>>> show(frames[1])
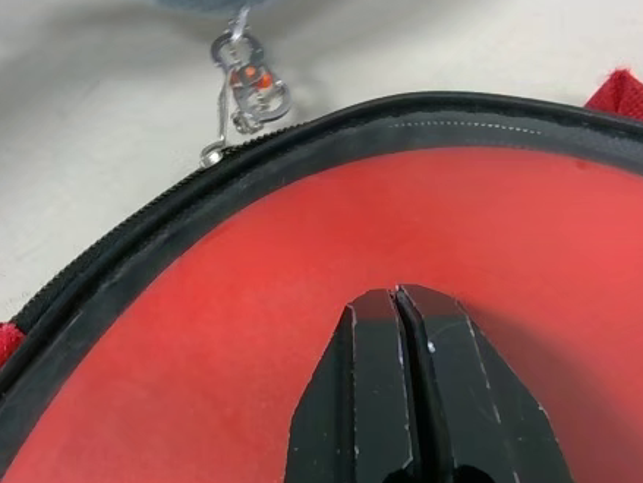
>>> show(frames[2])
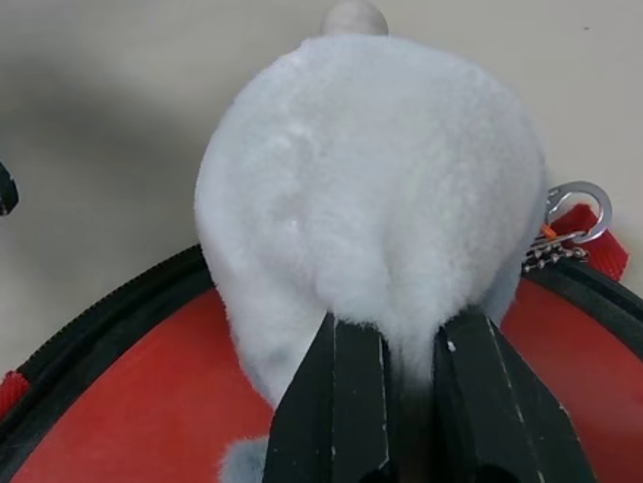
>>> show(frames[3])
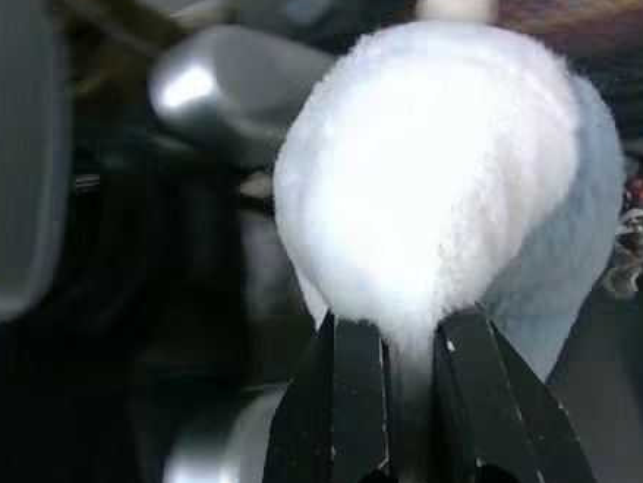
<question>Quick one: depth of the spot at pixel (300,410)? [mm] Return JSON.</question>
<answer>{"value_mm": 68}</answer>
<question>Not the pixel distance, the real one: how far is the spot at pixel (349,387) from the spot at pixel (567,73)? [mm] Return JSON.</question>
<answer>{"value_mm": 67}</answer>
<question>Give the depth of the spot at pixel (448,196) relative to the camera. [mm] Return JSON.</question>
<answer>{"value_mm": 76}</answer>
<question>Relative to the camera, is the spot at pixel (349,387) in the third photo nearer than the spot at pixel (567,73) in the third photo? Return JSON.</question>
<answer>{"value": true}</answer>
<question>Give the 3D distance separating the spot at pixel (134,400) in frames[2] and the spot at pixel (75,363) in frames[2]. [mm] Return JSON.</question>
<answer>{"value_mm": 17}</answer>
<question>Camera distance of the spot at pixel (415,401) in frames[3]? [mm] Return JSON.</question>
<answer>{"value_mm": 76}</answer>
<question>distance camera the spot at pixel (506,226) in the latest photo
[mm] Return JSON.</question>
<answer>{"value_mm": 80}</answer>
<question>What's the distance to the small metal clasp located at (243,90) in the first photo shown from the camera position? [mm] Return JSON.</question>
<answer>{"value_mm": 163}</answer>
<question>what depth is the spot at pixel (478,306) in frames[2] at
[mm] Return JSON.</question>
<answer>{"value_mm": 81}</answer>
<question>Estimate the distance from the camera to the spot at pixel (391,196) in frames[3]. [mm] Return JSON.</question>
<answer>{"value_mm": 76}</answer>
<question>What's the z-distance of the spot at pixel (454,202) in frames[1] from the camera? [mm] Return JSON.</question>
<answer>{"value_mm": 122}</answer>
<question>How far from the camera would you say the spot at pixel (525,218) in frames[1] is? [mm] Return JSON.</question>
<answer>{"value_mm": 118}</answer>
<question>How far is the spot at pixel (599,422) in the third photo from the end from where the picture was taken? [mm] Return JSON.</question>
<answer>{"value_mm": 93}</answer>
